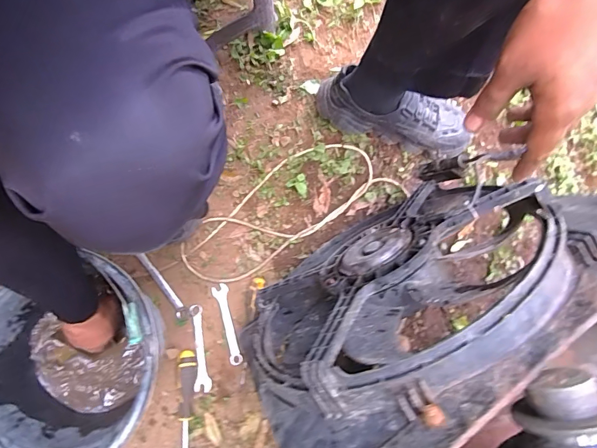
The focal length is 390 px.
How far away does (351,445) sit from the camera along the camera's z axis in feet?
1.099

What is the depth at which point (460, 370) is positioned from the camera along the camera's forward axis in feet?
1.055

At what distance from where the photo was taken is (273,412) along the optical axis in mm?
432

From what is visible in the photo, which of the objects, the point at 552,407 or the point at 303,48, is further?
the point at 303,48

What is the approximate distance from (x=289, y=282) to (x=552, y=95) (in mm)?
394

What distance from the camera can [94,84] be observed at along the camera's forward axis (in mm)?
208

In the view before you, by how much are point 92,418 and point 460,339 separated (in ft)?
2.002

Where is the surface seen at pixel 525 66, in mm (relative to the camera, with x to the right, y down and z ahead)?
(156, -108, 268)

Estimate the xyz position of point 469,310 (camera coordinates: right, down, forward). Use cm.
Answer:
(30.9, 15.6, 72.4)

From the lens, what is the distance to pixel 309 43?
2.566 feet

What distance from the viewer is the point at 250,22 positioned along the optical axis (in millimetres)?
710

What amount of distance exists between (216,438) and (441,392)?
1.549ft

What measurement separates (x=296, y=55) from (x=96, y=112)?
0.642 m

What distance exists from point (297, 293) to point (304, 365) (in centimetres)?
25.9

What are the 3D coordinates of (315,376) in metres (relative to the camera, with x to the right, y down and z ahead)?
(0.015, 0.137, 0.358)

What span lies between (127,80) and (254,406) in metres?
0.607

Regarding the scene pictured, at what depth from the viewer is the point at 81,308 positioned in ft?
1.648

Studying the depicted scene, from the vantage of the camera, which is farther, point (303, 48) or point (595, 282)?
point (303, 48)

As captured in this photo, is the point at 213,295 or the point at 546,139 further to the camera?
the point at 213,295

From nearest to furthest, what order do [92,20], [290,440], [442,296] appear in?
[92,20], [290,440], [442,296]

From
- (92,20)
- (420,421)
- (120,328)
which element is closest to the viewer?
(92,20)

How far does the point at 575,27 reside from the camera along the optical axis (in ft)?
0.795

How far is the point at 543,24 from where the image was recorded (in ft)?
0.825
